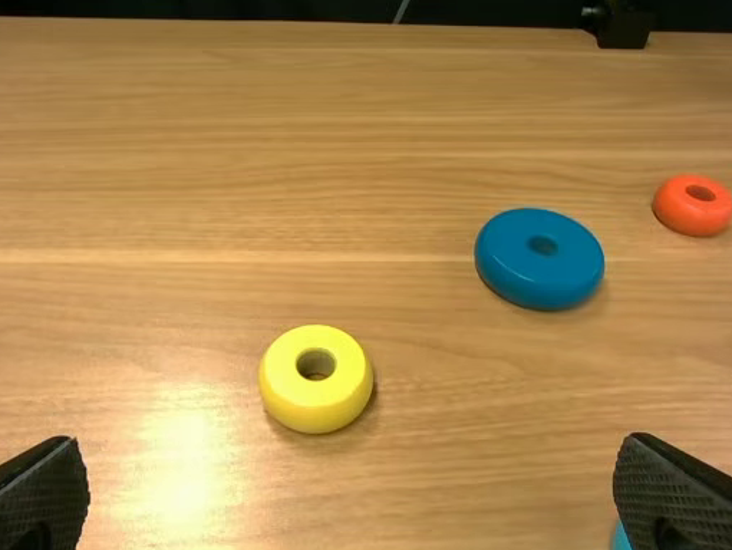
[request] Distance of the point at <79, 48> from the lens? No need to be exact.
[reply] I'd estimate 49 cm.
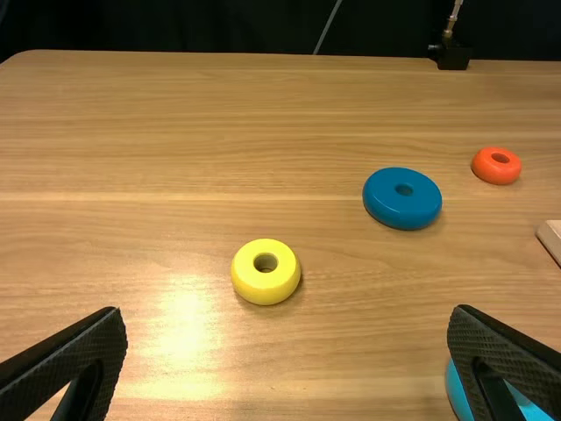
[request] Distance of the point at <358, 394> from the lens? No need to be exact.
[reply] I'd estimate 19 cm.
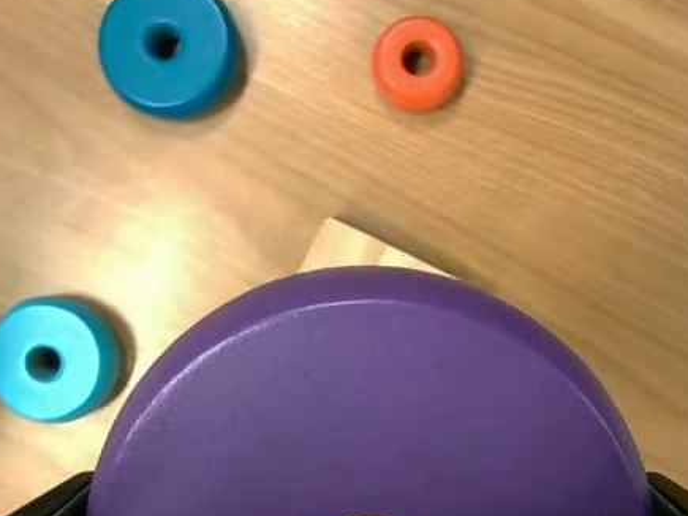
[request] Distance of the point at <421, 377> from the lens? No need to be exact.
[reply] I'd estimate 7 cm.
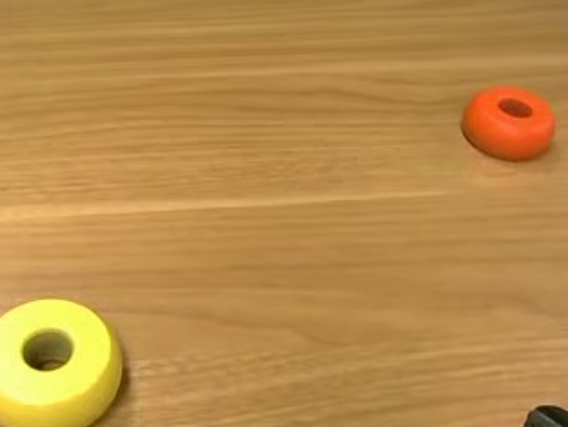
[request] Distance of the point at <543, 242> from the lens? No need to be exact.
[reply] I'd estimate 33 cm.
